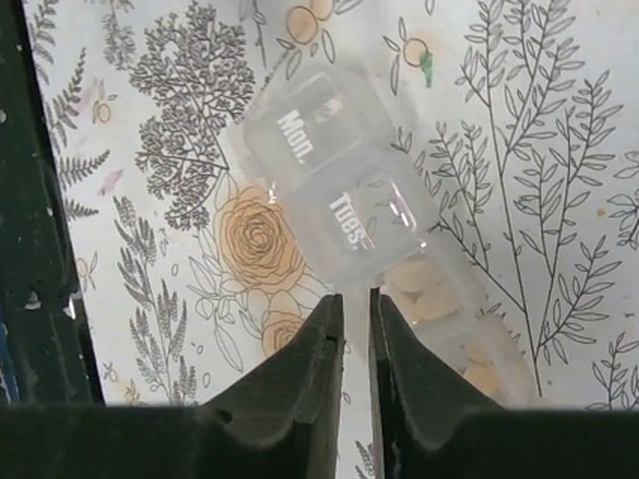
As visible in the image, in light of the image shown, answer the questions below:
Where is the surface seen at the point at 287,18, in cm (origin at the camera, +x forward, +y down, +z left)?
(19.7, -7.4, 1.0)

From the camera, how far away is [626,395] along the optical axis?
0.163 m

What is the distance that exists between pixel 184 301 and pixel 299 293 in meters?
0.058

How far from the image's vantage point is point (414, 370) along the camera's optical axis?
95 mm

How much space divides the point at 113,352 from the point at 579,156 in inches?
8.53

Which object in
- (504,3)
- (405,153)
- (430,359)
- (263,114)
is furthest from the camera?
(263,114)

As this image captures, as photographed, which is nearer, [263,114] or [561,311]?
[561,311]

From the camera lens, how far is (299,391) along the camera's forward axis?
0.292 feet

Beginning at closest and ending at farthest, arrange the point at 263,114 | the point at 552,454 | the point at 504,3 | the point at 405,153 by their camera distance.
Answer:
the point at 552,454 → the point at 504,3 → the point at 405,153 → the point at 263,114

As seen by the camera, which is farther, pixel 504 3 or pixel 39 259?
pixel 39 259

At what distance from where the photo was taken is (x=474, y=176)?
0.571ft

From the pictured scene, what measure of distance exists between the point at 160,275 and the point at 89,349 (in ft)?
0.235

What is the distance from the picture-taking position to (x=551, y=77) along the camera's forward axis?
0.517ft

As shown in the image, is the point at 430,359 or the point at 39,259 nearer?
the point at 430,359

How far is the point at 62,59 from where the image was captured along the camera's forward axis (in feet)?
0.843

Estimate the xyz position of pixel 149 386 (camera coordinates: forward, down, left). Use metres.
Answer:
(0.268, 0.065, 0.075)

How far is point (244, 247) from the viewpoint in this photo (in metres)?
0.225

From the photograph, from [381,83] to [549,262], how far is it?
75 mm

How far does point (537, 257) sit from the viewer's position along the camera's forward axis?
16.9cm

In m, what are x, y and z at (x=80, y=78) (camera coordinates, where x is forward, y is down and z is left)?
(0.253, -0.068, 0.100)

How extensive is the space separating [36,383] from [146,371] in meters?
0.090

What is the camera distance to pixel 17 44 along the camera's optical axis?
278 mm

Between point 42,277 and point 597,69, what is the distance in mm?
265
